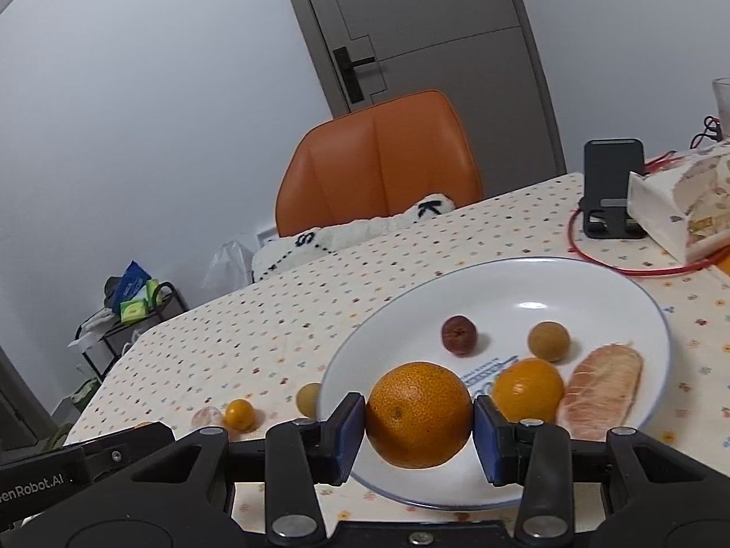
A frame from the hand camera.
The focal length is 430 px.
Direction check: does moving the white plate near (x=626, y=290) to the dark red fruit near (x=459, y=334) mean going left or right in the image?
Left
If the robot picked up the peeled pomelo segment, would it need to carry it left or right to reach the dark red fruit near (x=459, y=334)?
Left
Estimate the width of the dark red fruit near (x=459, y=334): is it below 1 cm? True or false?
False
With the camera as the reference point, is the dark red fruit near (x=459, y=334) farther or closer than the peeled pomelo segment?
Farther
